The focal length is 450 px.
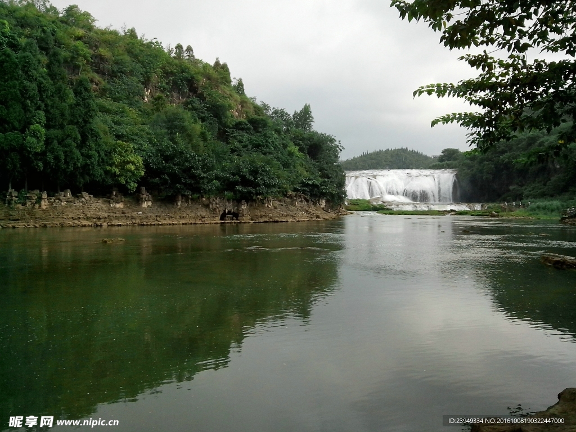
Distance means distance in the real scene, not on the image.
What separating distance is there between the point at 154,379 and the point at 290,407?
4.28 feet

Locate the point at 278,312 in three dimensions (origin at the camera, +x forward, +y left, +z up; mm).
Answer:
(6441, 133, -1381)

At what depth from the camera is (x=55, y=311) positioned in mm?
6258

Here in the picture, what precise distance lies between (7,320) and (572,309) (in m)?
7.83

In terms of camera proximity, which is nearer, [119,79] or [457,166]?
[119,79]

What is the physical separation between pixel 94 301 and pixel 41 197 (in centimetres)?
2017

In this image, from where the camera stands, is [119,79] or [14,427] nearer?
[14,427]

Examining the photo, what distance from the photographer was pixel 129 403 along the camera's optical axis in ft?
11.7

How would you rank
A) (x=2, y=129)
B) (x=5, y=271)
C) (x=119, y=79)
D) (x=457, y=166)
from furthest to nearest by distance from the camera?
(x=457, y=166) → (x=119, y=79) → (x=2, y=129) → (x=5, y=271)

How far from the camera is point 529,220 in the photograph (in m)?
35.0

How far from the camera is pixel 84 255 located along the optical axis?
1198 centimetres

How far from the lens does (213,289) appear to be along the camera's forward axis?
25.9 feet

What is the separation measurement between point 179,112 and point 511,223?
86.9 ft

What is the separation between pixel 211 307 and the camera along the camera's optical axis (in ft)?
21.8

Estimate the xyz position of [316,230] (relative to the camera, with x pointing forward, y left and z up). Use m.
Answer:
(23.70, -1.50, -0.79)

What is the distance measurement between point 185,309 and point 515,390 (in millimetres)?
4308

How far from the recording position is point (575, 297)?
735 cm

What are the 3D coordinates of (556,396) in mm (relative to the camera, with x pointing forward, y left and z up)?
(3746, -2232, -1501)

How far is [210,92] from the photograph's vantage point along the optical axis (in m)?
46.3

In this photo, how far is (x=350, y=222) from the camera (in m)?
32.0

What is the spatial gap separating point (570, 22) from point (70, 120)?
25163mm

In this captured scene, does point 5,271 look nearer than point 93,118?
Yes

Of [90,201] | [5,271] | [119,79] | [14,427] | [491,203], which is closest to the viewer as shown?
[14,427]
